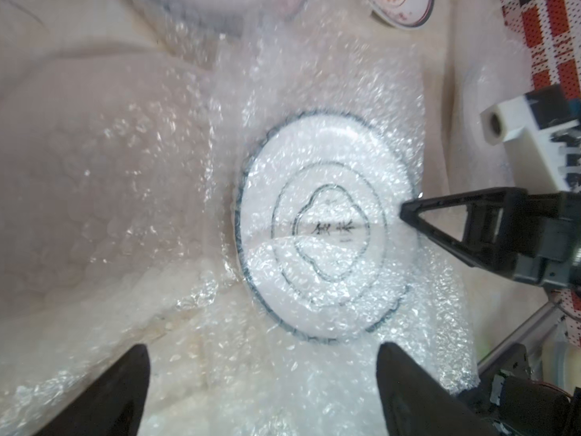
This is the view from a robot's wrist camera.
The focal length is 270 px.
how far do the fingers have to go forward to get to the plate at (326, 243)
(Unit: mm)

136 millimetres forward.

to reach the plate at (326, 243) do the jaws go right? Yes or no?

yes

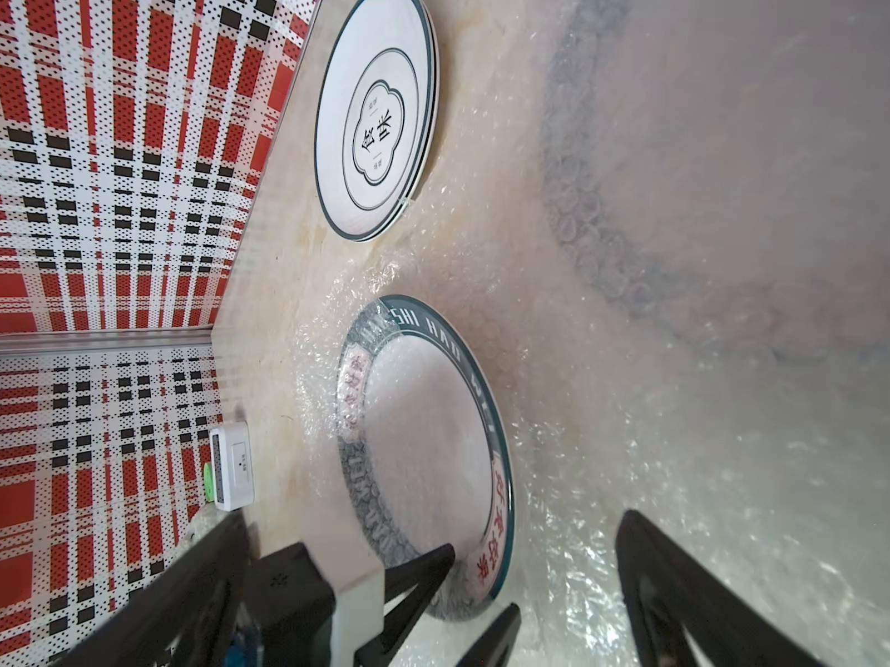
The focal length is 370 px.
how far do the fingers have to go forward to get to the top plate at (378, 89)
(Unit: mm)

289 millimetres forward.

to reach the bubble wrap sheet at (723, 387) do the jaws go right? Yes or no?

yes

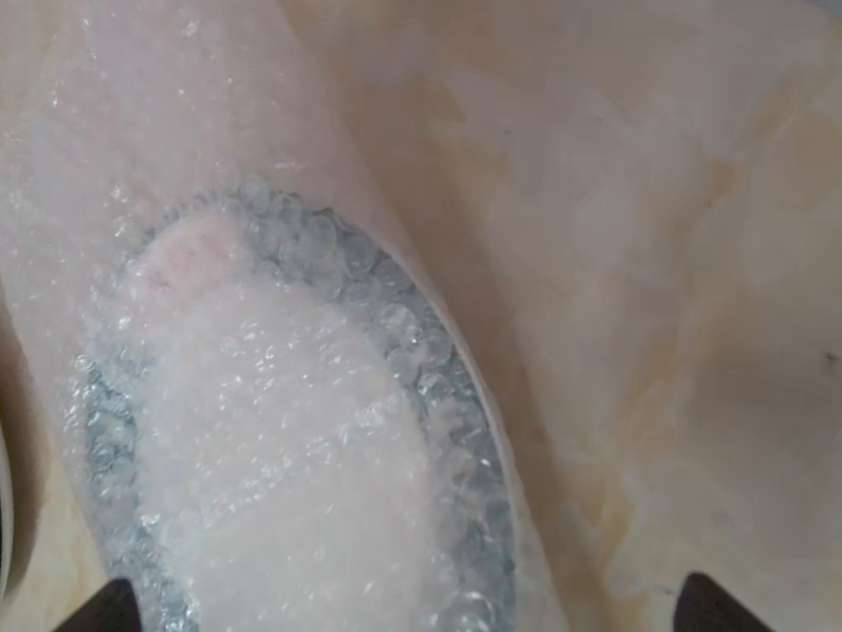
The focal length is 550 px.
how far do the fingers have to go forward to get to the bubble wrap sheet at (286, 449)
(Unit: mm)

66 millimetres forward.

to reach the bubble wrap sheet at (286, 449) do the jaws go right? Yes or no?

no

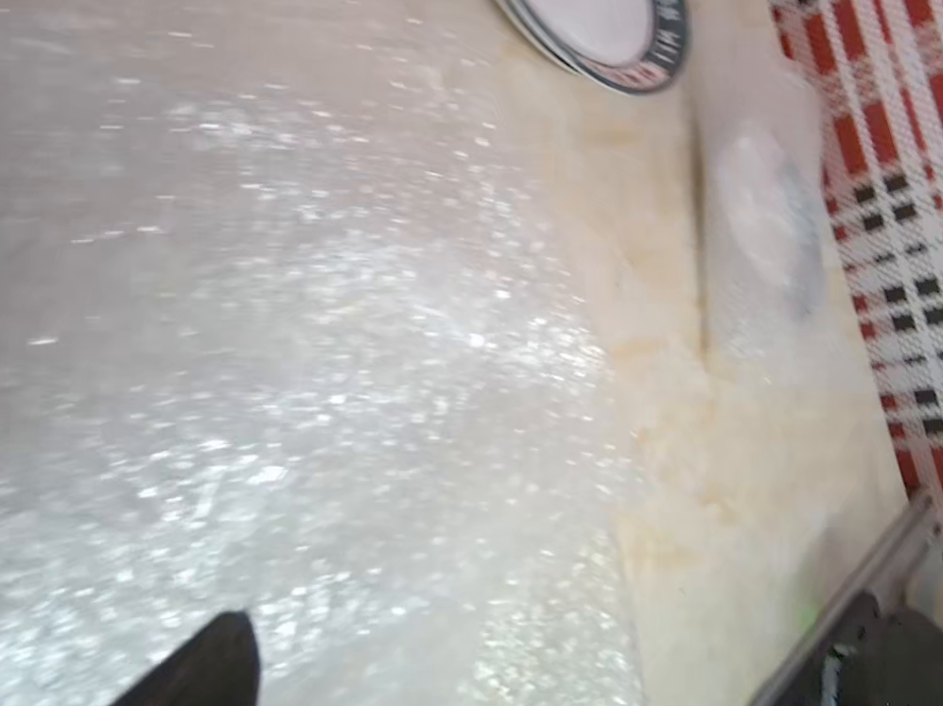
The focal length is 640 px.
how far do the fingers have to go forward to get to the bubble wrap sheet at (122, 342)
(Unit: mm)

132 millimetres forward.

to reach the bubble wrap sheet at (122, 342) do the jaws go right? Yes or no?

no

